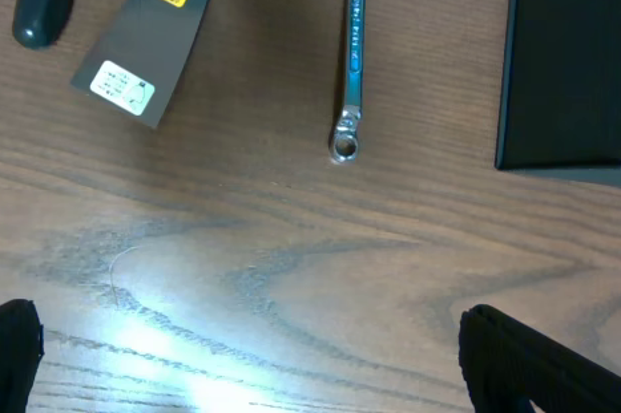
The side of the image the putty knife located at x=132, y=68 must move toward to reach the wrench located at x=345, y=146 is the right.
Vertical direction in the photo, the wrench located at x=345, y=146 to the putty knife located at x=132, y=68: up.
